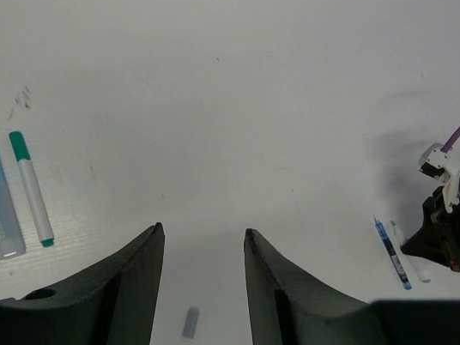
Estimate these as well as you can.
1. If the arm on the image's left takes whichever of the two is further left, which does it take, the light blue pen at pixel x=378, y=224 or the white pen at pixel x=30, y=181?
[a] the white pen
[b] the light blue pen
a
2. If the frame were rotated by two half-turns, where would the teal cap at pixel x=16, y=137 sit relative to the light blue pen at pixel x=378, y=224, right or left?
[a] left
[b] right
a
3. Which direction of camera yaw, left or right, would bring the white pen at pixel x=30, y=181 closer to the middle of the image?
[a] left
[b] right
a
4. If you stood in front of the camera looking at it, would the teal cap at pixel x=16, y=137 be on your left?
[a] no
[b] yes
a
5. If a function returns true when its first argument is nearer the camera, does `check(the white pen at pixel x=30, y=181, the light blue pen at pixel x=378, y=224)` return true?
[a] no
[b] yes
b
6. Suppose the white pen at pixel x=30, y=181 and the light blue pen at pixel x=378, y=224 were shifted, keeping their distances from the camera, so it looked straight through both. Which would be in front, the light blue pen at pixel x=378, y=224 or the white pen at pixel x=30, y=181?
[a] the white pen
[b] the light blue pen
a
